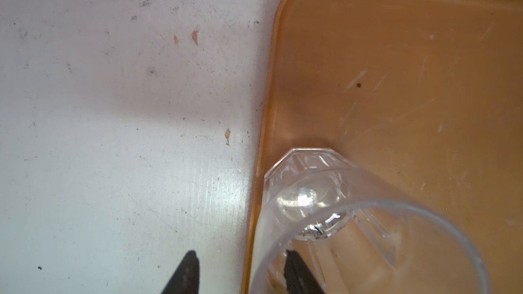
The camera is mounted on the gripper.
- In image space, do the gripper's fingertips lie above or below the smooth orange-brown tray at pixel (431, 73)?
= below
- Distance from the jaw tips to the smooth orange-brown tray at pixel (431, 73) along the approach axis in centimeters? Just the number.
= 9
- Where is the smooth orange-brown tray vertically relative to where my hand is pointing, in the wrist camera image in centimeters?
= up 5
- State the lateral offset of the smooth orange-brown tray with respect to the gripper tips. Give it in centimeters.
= right 12
